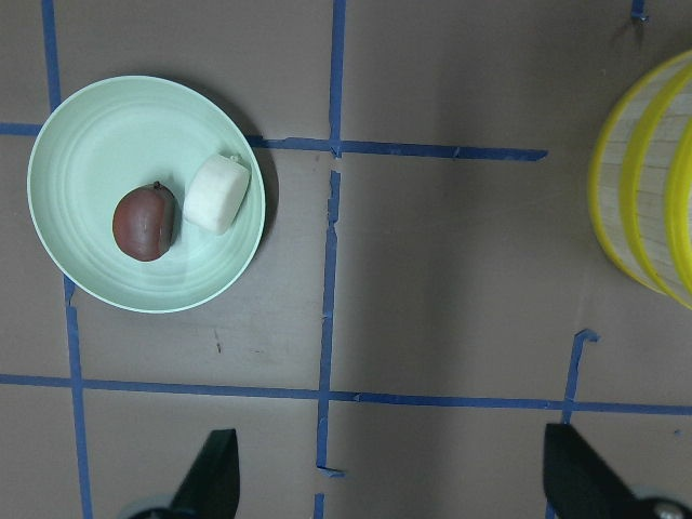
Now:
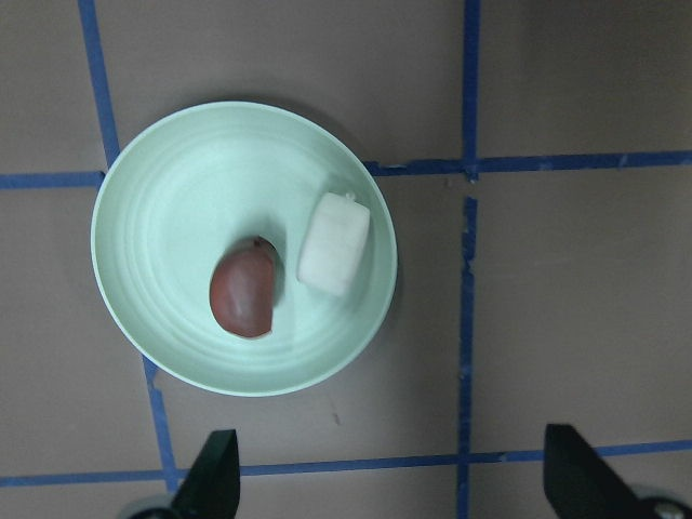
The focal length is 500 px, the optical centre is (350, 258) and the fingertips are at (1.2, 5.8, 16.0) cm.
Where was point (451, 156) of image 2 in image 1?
[320, 136]
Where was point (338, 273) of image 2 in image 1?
[212, 212]
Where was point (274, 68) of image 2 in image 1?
[184, 57]
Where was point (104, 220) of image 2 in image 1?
[40, 160]
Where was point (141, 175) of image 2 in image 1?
[72, 127]
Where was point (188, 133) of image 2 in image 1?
[111, 99]
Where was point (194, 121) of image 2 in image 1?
[115, 89]
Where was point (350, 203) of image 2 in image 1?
[231, 163]
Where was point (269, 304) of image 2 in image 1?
[160, 235]
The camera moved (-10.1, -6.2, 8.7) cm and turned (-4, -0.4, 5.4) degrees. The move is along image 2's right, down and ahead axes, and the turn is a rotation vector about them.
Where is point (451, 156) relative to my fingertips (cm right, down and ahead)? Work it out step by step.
Match in image 1: (320, 136)
Lens distortion: small
Corrected for the turn = (320, 136) rotated by (4, 0.4, -5.4) degrees = (310, 102)
Shift in x = 310 - 451 = -141 px
Pixels from centre = 310 - 350 = -40 px
Depth = (focal length * move right - pixels from centre * move ahead) / shift = (500 * (-10.1) - (-40) * 8.7) / (-141) = (-5050 - (-348)) / (-141) = -4702 / (-141) = 33.3 cm
Right of the camera = (x - centre x) * depth / focal length = (451 - 350) * 33.3 / 500 = 6.7 cm
Down from the camera = (y - centre y) * depth / focal length = (156 - 258) * 33.3 / 500 = -6.8 cm
From the fingertips = (right, down, depth) - fingertips = (6.7, -6.8, 33.3) - (1.2, 5.8, 16.0) = (5.5, -12.6, 17.3) cm
Between the fingers? no
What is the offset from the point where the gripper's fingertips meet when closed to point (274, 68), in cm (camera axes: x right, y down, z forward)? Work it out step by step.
Match in image 1: (184, 57)
Lens distortion: small
Corrected for the turn = (184, 57) rotated by (4, 0.4, -5.4) degrees = (163, 33)
Shift in x = 163 - 274 = -111 px
Pixels from centre = 163 - 350 = -187 px
Depth = (focal length * move right - pixels from centre * move ahead) / shift = (500 * (-10.1) - (-187) * 8.7) / (-111) = (-5050 - (-1626.9)) / (-111) = -3423.1 / (-111) = 30.8 cm
Right of the camera = (x - centre x) * depth / focal length = (274 - 350) * 30.8 / 500 = -4.7 cm
Down from the camera = (y - centre y) * depth / focal length = (68 - 258) * 30.8 / 500 = -11.7 cm
From the fingertips = (right, down, depth) - fingertips = (-4.7, -11.7, 30.8) - (1.2, 5.8, 16.0) = (-5.9, -17.5, 14.8) cm
Between the fingers? no
